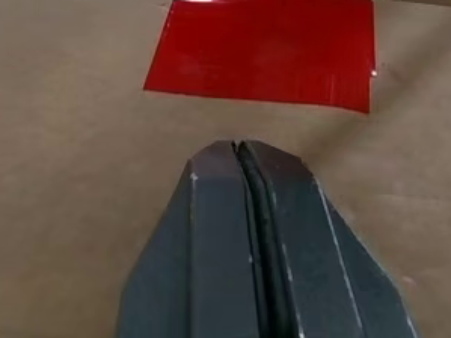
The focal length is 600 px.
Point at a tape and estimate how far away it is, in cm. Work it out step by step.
Pixel: (263, 43)
Opposite edges: (163, 25), (375, 46)
Size in the image = √((375 − 163)² + (46 − 25)²) = 213 px
Real size ≈ 4.5 cm
Distance from the camera = focal length × real size / size in the image = 600 × 4.5 / 213 = 12.7 cm
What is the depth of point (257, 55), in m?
0.124
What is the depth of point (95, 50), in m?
0.128
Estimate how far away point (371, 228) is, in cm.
9.9
